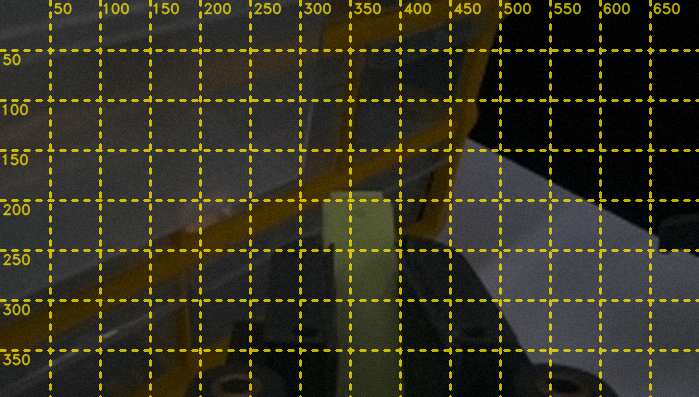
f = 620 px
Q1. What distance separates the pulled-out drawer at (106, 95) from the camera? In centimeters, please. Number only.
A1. 14.5

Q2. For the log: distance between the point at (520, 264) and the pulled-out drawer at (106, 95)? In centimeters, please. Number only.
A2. 44.8

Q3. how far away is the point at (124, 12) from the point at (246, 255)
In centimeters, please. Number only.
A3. 23.6

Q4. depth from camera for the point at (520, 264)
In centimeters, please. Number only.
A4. 53.7

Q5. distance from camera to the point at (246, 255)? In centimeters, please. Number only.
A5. 34.8

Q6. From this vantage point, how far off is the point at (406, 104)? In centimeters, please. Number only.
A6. 41.8

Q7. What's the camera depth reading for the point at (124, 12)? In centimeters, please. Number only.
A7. 12.2

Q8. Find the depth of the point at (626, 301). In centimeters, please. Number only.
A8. 51.6

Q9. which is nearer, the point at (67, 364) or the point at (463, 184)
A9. point at (67, 364)

